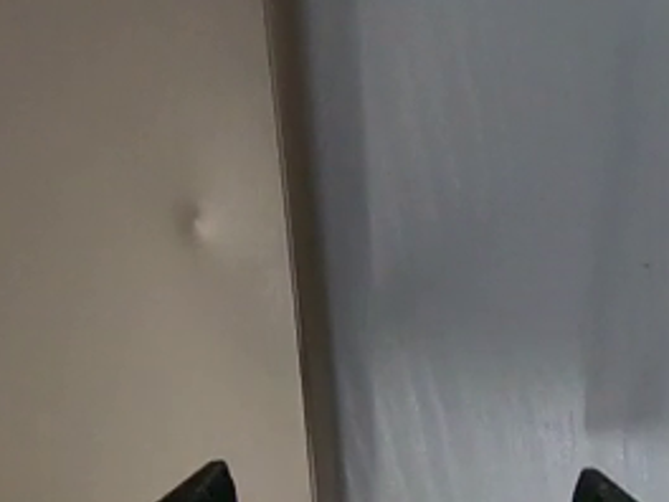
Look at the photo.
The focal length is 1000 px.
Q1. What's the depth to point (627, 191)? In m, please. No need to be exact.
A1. 0.14

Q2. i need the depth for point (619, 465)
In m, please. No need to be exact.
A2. 0.16

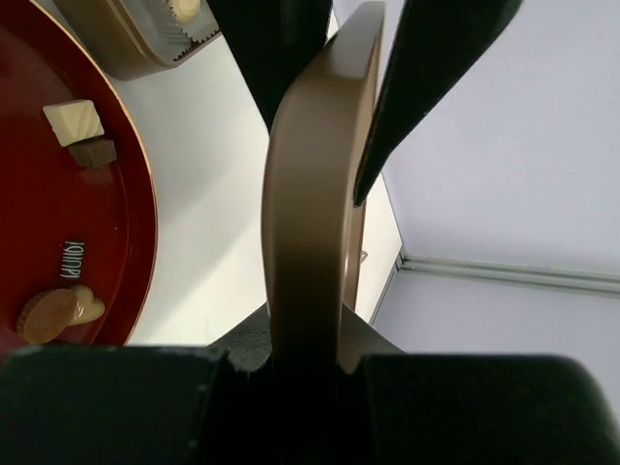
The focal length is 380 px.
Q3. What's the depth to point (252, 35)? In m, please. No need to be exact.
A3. 0.09

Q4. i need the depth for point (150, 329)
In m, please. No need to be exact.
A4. 0.32

